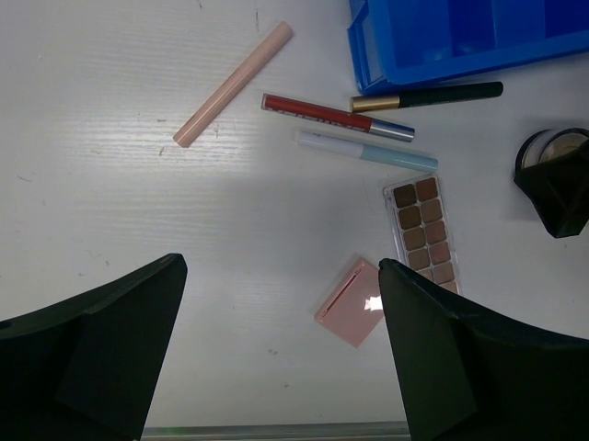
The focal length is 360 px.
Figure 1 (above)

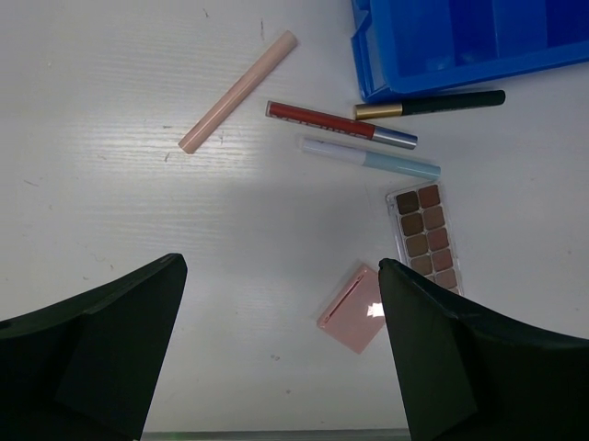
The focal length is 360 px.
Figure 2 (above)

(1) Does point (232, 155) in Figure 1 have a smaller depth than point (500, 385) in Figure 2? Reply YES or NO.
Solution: NO
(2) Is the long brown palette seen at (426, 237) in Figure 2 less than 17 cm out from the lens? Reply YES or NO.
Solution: NO
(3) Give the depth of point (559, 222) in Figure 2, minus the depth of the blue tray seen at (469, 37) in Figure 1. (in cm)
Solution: 6.1 cm
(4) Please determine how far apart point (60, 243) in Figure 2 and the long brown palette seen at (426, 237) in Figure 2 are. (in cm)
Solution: about 32.8 cm
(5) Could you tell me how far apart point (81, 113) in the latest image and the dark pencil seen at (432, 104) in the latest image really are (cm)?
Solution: about 29.3 cm
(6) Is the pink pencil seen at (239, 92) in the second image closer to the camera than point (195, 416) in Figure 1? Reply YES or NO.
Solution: YES
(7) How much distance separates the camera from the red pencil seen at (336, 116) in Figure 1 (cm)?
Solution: about 29.9 cm
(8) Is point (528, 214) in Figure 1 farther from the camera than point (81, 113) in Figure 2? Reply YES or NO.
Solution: YES
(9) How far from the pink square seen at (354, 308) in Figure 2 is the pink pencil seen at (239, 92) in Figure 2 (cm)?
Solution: about 21.7 cm
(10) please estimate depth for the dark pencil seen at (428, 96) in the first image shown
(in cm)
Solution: about 30.1 cm
